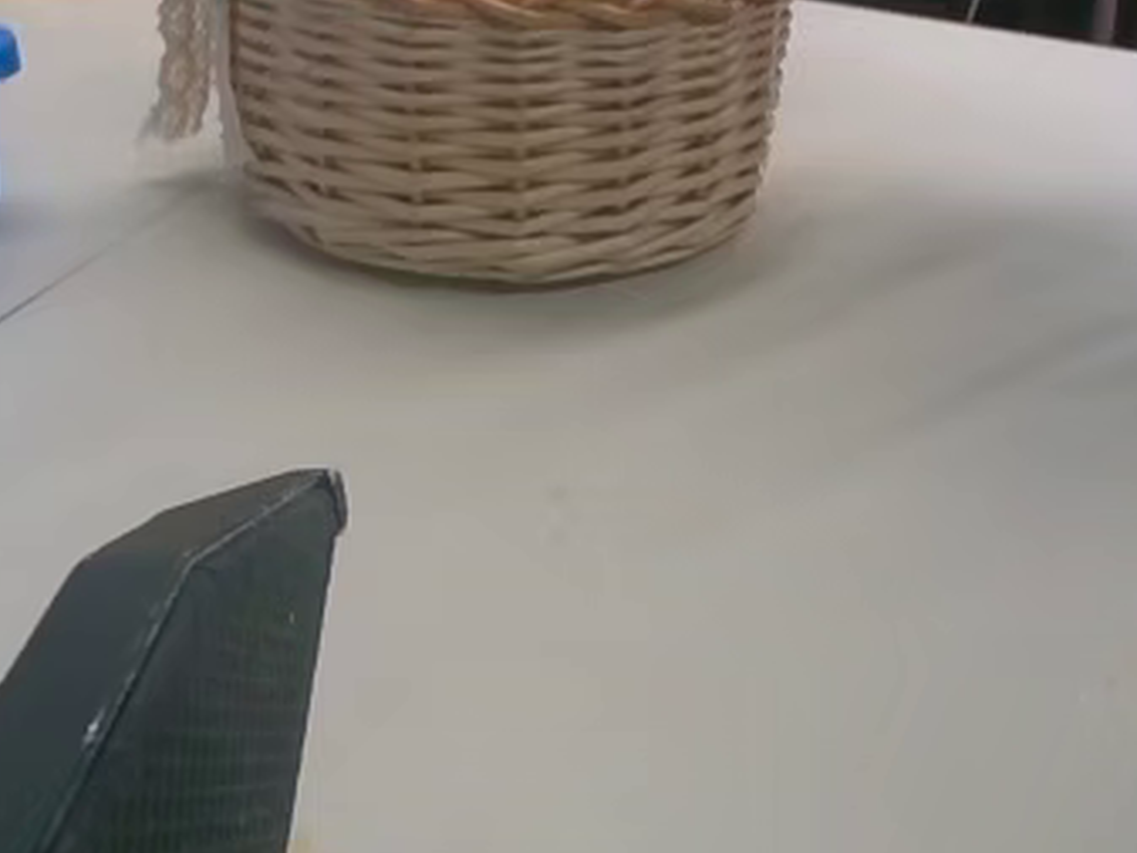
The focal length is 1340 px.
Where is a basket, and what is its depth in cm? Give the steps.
Location: (494, 123)
Opposite edges: (226, 53), (776, 67)
Size in the image = sqrt((776 - 226)^2 + (67 - 53)^2) = 550 px
Actual size: about 17.1 cm
Depth = focal length * actual size / size in the image = 1340 * 17.1 / 550 = 41.7 cm
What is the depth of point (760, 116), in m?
0.434
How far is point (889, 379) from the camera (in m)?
0.402
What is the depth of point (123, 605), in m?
0.072
